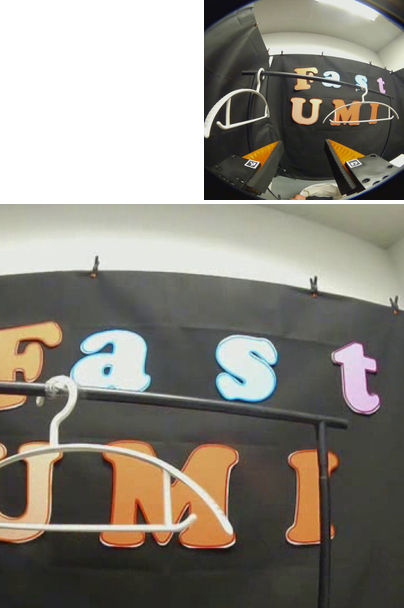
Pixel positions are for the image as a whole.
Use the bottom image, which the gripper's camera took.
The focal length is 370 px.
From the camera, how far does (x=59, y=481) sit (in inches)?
36.01

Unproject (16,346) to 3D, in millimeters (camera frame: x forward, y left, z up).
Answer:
(1054, 593, 244)

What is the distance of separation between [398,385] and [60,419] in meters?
1.148

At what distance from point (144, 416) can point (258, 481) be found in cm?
38.7

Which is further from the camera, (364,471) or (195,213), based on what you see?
(195,213)

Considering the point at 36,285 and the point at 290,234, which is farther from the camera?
the point at 290,234

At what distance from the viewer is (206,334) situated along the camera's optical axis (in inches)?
44.59

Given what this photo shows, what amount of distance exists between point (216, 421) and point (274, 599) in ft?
1.985

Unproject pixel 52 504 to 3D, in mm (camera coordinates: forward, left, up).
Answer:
(890, 411, -293)

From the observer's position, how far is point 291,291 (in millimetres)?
1239

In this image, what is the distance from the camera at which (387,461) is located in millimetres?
1048

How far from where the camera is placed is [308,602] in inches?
34.16

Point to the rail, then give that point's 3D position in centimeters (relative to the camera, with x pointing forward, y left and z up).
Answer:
(167,399), at (47.5, 4.4, 1.1)

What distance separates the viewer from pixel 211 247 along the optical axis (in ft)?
6.150

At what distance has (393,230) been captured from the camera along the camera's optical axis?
6.542 ft

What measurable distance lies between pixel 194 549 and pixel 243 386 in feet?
1.816

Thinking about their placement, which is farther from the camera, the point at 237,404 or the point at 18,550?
the point at 18,550

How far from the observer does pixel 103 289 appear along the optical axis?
116.5cm
